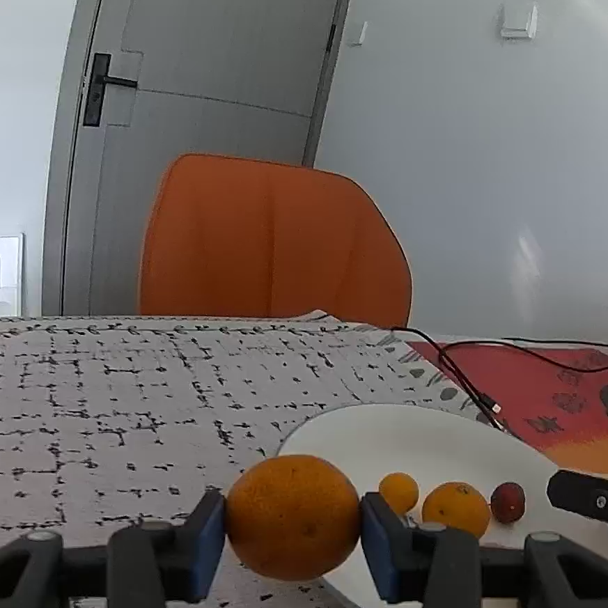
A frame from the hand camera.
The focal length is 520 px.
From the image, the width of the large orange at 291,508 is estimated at 4 cm.
